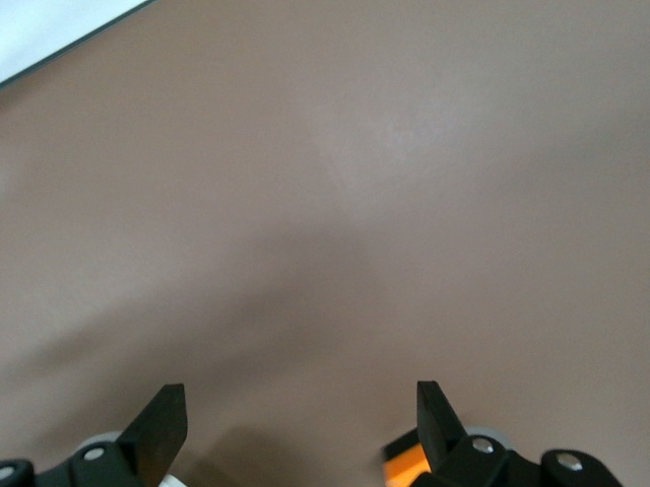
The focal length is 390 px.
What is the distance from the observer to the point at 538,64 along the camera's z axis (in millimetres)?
435

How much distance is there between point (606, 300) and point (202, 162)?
0.511 m

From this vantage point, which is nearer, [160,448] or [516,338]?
[160,448]

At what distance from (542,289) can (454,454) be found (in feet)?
1.416

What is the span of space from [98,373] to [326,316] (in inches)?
12.11

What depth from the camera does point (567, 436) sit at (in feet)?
1.622

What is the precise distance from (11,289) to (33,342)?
0.237ft

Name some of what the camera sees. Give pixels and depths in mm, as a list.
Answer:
- orange box (406,461): 463 mm

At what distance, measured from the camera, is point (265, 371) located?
49.7 centimetres

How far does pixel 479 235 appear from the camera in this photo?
0.464 metres

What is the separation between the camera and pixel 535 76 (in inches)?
17.21

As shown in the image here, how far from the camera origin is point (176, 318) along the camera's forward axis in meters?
0.492

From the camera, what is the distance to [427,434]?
0.134 m

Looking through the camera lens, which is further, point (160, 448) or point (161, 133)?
point (161, 133)

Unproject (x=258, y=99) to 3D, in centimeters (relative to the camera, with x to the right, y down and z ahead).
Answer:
(-8.0, -16.8, 45.2)

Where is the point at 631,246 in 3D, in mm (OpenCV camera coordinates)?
(358, 1, 458)

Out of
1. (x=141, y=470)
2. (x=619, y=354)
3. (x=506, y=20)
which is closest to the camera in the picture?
(x=141, y=470)

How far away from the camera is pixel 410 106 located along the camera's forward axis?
0.447 m
